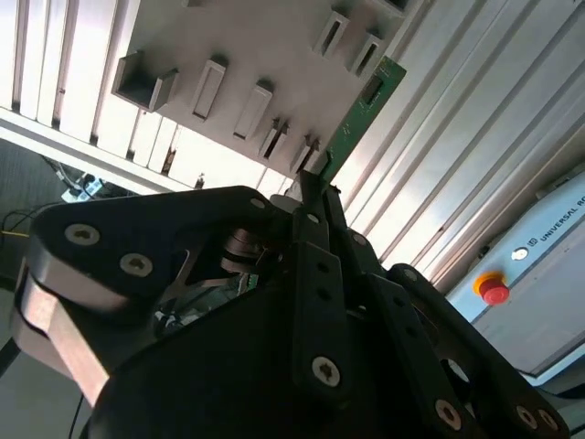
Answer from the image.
Prompt: how about the red button at pixel (x=493, y=291), is it farther than 30 cm from the camera
True or false?
Response: true

Prompt: From this vantage point, how far off is the point at (x=567, y=102), in centimetres? Digits only.
Response: 34.7

Prompt: Next: the point at (x=228, y=244) or the grey fixture tray at pixel (x=248, y=37), which is closer to the camera?
Response: point at (x=228, y=244)

Prompt: Is the point at (x=523, y=245) more in the foreground than the point at (x=220, y=276)? True or false?
Response: false

